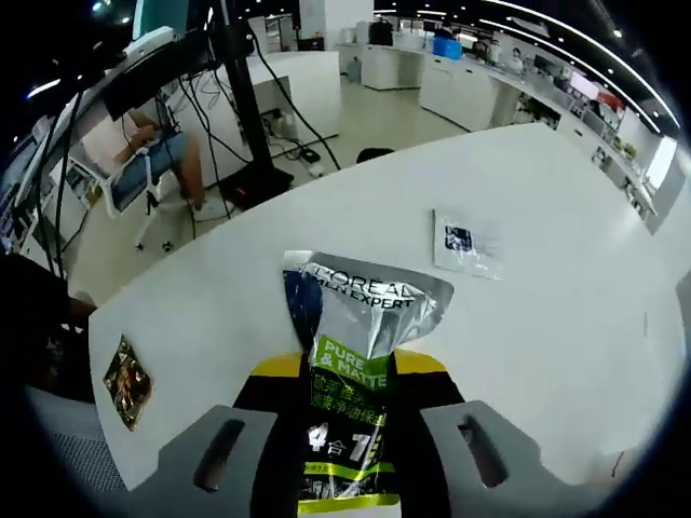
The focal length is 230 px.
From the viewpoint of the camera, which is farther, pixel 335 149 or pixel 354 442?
pixel 335 149

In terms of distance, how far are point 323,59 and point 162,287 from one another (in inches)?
66.65

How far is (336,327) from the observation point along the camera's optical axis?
0.427 ft

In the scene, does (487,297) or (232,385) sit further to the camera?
(487,297)

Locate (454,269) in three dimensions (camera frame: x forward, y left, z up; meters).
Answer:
(0.152, -0.077, -0.011)

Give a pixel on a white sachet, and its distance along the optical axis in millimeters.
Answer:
(468, 240), 167 millimeters

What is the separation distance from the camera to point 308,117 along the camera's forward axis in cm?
146.9

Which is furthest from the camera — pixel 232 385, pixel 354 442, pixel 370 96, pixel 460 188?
pixel 370 96

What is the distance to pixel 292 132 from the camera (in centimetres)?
154.6

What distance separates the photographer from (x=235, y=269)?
15.5cm

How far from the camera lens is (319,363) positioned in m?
0.114

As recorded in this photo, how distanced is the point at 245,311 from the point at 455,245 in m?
0.159

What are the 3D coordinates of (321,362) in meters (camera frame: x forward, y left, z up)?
(0.115, 0.014, -0.059)

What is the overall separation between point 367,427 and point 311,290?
0.295 feet

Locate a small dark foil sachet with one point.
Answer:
(127, 380)

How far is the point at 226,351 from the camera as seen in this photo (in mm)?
121

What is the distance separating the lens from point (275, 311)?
0.450 feet

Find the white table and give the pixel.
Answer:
(561, 325)

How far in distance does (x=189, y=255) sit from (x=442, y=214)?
0.723 ft

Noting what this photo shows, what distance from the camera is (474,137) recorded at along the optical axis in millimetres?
282
